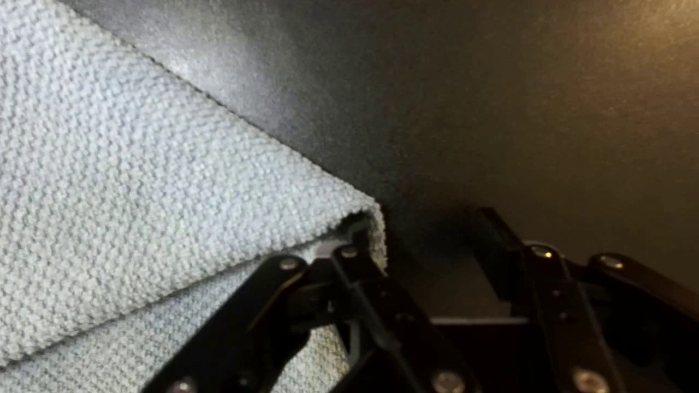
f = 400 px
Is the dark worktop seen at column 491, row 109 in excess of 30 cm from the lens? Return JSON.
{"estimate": false}
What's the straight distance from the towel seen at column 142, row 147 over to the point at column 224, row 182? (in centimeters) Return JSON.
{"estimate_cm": 3.4}
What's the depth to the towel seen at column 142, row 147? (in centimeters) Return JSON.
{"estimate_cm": 15.1}
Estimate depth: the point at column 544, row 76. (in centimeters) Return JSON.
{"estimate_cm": 17.3}
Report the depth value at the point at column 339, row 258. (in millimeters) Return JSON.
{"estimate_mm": 123}
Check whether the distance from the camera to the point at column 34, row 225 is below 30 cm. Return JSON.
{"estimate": true}
